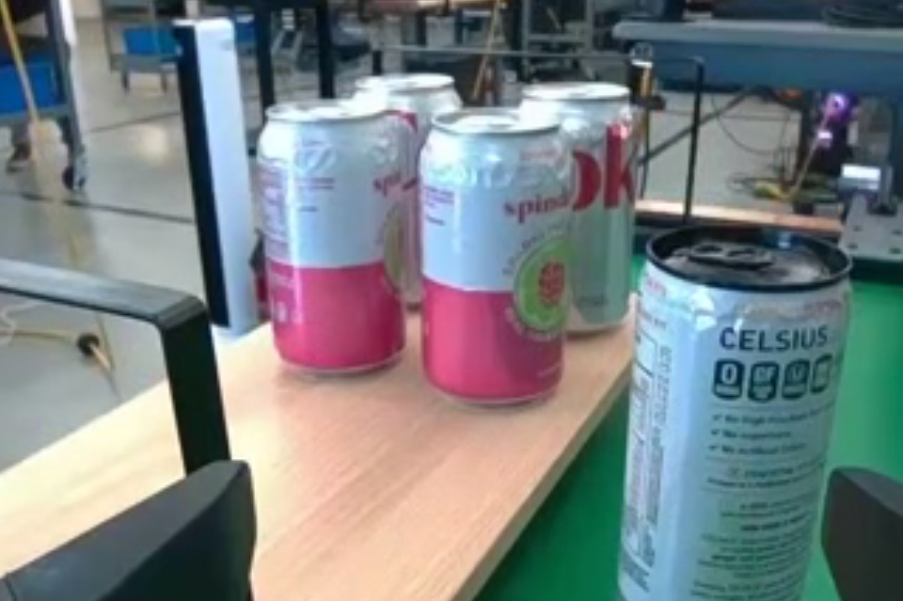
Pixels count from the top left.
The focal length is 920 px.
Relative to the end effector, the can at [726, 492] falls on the right.
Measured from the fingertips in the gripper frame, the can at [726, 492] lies 6.0 cm to the right, 6.5 cm down and 11.8 cm forward.
